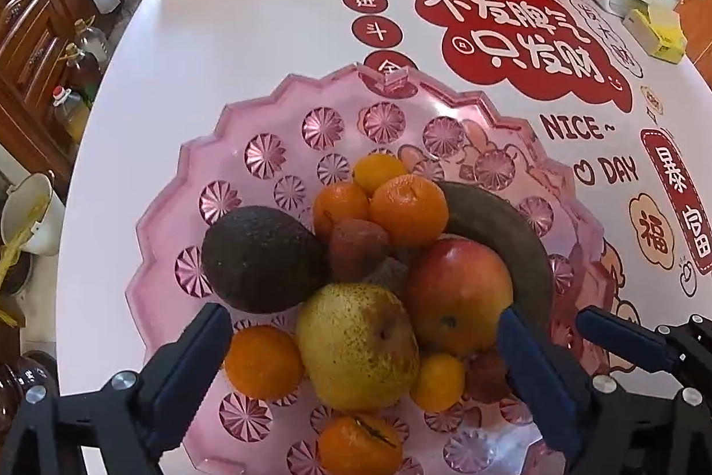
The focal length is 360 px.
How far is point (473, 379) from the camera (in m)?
0.174
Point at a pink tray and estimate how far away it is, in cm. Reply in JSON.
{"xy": [274, 150], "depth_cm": 22.6}
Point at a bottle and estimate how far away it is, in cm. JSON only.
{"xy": [72, 113], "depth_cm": 95.0}
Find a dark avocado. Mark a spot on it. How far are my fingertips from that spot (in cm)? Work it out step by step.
Where the fingertips would meet: pixel (359, 304), depth ≈ 13.1 cm
Dark avocado: pixel (261, 261), depth ≈ 16.5 cm
Forward = object depth − fingertip depth = 16.5 − 13.1 = 3.4 cm
Right of the fingertips ≈ -4.7 cm
Down from the fingertips ≈ -1.1 cm
Total distance = √(forward² + right² + down²) = √(3.4² + (-4.7)² + (-1.1)²) = 5.9 cm
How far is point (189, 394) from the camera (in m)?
0.079
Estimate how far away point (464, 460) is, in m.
0.153
